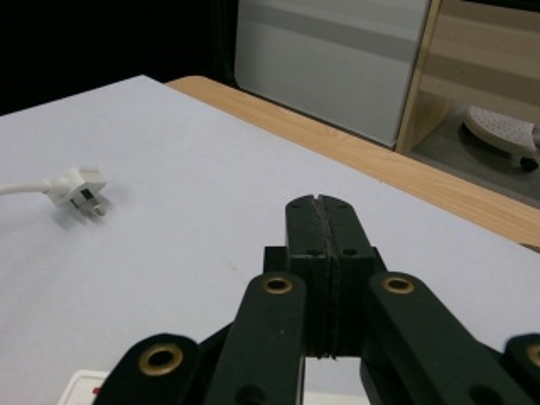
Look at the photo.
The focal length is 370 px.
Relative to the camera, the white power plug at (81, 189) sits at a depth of 292 millimetres.
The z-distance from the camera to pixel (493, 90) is 1192 millimetres.
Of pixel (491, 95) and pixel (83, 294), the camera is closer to pixel (83, 294).
